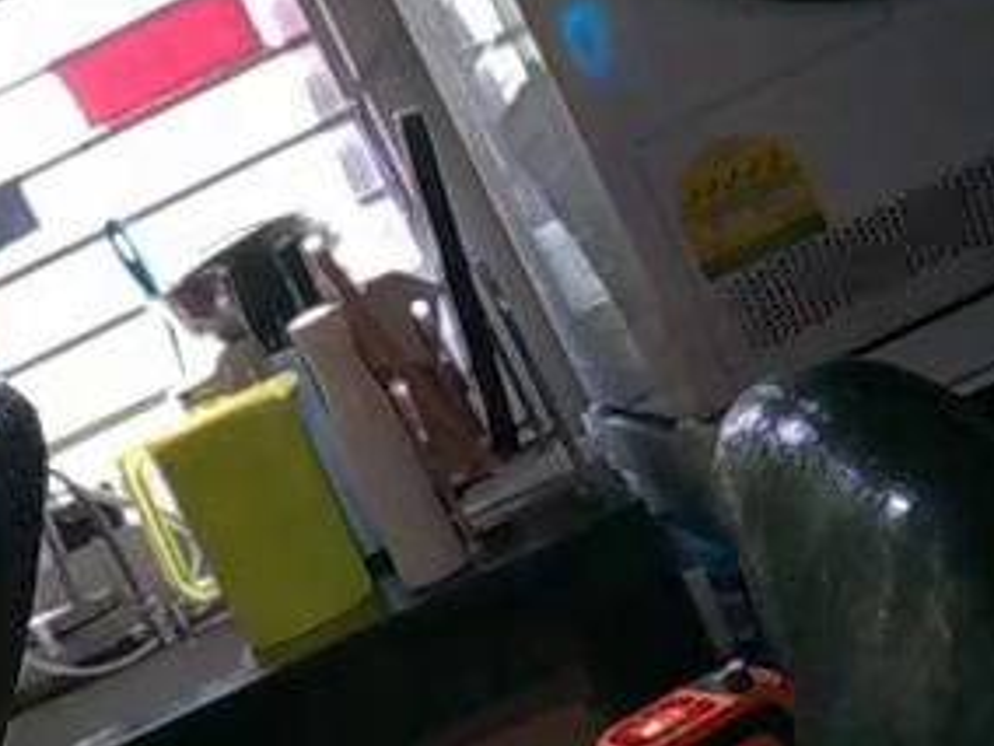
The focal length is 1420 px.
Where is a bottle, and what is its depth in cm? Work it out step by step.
Pixel: (386, 478)
Opposite edges: (306, 313), (439, 579)
Apparent size = sqrt((439 - 306)^2 + (579 - 313)^2) = 297 px
Actual size ≈ 22.9 cm
Distance = focal length * actual size / apparent size = 1420 * 22.9 / 297 = 109.5 cm
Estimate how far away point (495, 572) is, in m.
1.047
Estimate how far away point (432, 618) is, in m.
1.050
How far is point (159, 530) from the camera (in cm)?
131.4
